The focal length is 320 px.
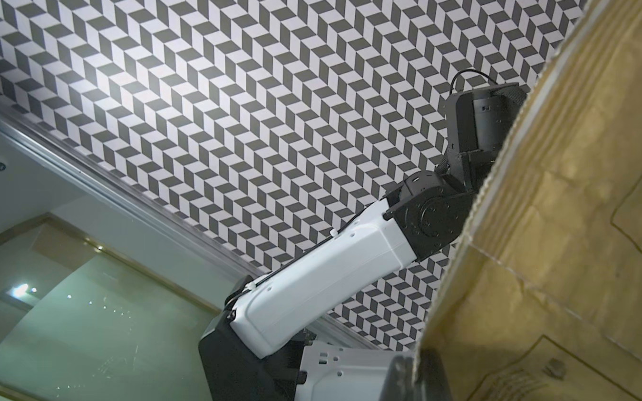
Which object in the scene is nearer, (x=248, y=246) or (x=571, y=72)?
(x=571, y=72)

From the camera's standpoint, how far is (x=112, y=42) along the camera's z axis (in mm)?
574

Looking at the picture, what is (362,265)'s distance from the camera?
30.1 centimetres

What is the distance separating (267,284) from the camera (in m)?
0.326

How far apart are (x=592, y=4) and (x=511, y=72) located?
55.3 centimetres

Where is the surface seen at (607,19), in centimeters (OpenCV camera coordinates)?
(6.6, -4.0, 6.0)

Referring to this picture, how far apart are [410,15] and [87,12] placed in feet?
1.633

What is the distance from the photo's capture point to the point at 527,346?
0.280 ft

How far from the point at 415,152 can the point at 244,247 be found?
38.0 cm

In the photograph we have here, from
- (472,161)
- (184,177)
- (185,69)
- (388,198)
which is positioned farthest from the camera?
(184,177)

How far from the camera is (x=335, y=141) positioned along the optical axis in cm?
59.0

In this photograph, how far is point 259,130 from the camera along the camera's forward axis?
59.9cm

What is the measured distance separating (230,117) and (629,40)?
58.9 cm

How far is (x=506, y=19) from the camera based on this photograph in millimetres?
479

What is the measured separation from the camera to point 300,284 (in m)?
0.312

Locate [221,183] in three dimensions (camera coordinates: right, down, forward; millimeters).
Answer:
(-174, -31, 642)

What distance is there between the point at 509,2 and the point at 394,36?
0.204m

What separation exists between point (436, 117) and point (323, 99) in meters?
0.207

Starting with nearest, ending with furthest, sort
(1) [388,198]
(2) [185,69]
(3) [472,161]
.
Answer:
(3) [472,161] → (1) [388,198] → (2) [185,69]

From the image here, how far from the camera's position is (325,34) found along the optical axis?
0.527m

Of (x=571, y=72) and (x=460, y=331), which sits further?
(x=460, y=331)

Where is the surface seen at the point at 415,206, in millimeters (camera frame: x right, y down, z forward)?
(87, 5, 278)

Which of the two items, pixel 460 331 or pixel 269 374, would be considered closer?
pixel 460 331
